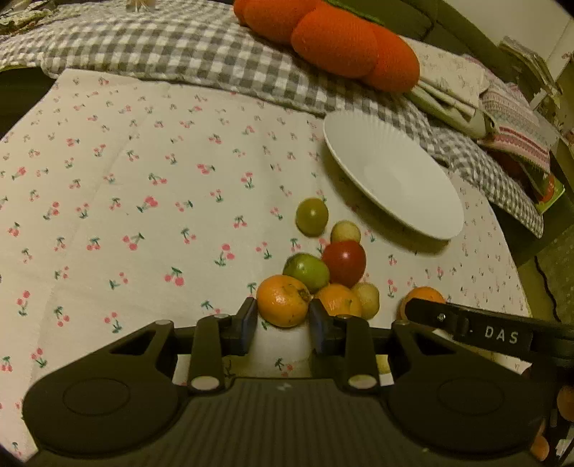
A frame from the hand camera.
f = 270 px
Question: Should the pale round fruit at column 365, row 291 go down or up in the frame in order to reach the green tomato at column 311, row 216?
Answer: up

Question: The pale round fruit at column 365, row 291 won't move. To reach it, does the cherry-print cloth at column 148, row 201 go up or down in the image?
Answer: down

Question: Is the cherry-print cloth at column 148, row 201 positioned on the right or on the left of the red tomato at column 345, row 258, as seen in the image?
Answer: left

Question: Compared with the pale round fruit at column 365, row 291, which side is the cherry-print cloth at column 148, row 201 on in the image, left or right?
Answer: left

Question: is a 0.013 m opening between the fingers wide enough for the green tomato at column 311, row 216?
Answer: no

Question: In the picture, is the cherry-print cloth at column 148, row 201 further left or further right than the green tomato at column 311, row 216?
Answer: left

